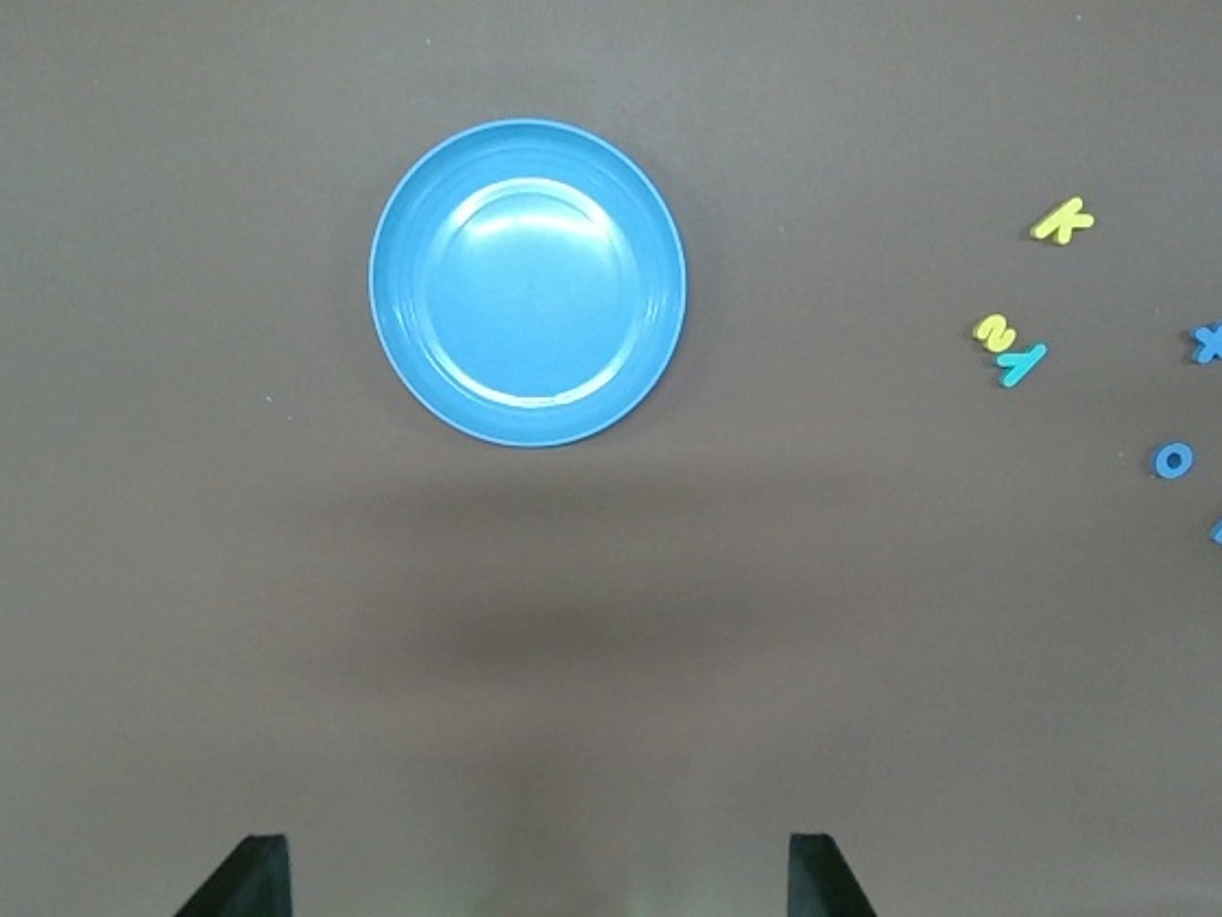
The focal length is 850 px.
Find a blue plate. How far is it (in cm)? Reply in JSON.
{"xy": [529, 263], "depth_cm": 53.9}
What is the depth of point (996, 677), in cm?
63.6
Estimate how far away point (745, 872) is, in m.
0.686
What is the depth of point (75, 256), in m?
0.542
